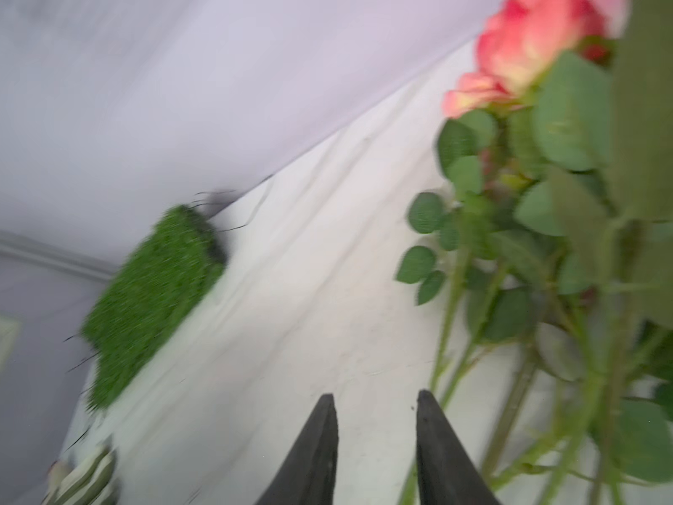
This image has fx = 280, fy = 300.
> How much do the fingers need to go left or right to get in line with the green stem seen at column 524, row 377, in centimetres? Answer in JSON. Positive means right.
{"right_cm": 10.0}
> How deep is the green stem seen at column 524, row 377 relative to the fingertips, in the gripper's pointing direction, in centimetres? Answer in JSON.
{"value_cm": 7.0}
